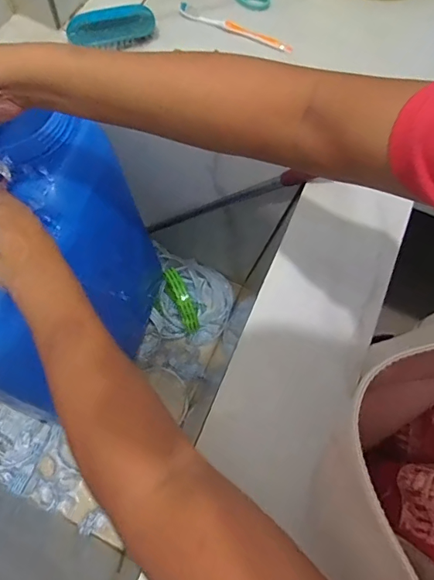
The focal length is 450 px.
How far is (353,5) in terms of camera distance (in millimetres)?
685

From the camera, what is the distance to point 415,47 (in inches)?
28.45

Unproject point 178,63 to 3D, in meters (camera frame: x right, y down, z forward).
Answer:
(-0.027, -0.160, 0.300)

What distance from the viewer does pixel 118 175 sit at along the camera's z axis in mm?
567

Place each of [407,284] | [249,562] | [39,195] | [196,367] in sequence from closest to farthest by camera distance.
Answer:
[249,562] → [39,195] → [407,284] → [196,367]

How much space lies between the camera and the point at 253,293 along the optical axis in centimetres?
95.1

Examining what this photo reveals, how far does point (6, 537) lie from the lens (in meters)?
0.710

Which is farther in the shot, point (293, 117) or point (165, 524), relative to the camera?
point (293, 117)

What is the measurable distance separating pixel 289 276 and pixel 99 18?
43.2 centimetres

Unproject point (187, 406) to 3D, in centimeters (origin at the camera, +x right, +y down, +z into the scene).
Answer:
(-5.6, 21.1, 84.1)

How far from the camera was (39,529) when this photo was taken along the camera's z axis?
0.775 metres

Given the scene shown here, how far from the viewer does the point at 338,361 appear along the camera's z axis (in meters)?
0.503

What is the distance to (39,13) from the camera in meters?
0.584

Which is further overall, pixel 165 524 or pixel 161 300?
pixel 161 300

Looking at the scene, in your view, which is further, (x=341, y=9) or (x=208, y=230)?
(x=208, y=230)

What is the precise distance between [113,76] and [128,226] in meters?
0.352

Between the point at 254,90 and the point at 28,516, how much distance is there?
0.793 m

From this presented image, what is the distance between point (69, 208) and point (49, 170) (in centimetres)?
4.9

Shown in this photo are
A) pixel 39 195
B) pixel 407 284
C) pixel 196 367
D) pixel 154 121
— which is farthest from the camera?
pixel 196 367

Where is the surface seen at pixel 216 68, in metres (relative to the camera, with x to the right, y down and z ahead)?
(-0.001, -0.154, 0.298)

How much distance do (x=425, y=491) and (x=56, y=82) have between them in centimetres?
33.8

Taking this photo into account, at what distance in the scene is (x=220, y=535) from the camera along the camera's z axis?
24.5 cm

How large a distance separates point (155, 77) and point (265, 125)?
8.6 cm
